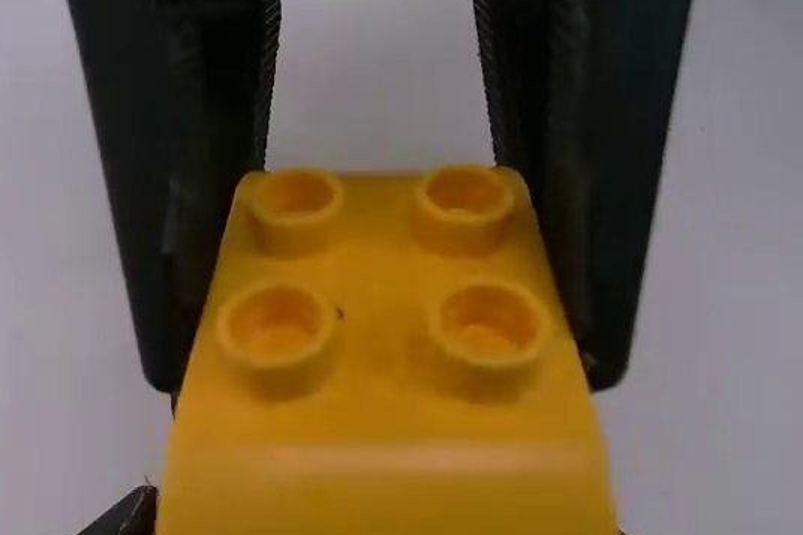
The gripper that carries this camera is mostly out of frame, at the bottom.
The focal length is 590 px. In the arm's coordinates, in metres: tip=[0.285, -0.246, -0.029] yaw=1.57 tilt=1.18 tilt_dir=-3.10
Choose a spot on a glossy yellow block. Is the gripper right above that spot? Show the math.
Glossy yellow block: at (388, 487)
Where the gripper would land: (339, 522)
Error right in the image ≈ 0.008 m
Error up in the image ≈ -0.019 m (measured parallel to the ground, though from here the point appears above the landing spot)
Image right, in the arm's axes = (cos(yaw), sin(yaw)) = (cos(1.57), sin(1.57)) = (0.001, 1.000)
Image up, in the arm's axes = (-sin(yaw), cos(yaw)) = (-1.000, 0.001)
Move = error right × image right + error up × image up = 0.008 × (0.001, 1.000) + (-0.019) × (-1.000, 0.001) = (0.019, 0.008) m
New position = tip + move = (0.285, -0.246) + (0.019, 0.008) = (0.304, -0.238) m
Length of the move = √(0.019² + 0.008²) = 0.021 m
Lined up (within 0.02 m)? 0.021 ≥ 0.02, so no
